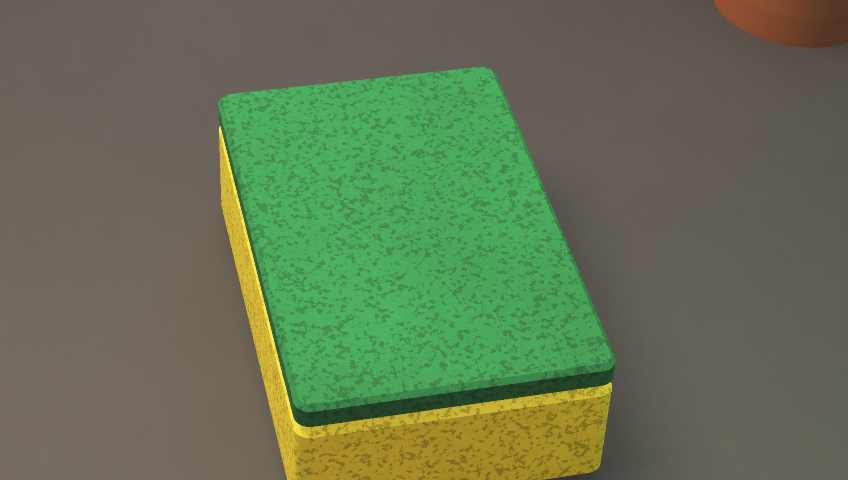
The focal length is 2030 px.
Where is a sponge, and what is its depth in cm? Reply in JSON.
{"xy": [410, 283], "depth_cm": 39.5}
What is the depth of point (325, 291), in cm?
39.2
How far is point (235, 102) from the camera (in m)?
0.434
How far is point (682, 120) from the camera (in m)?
0.487
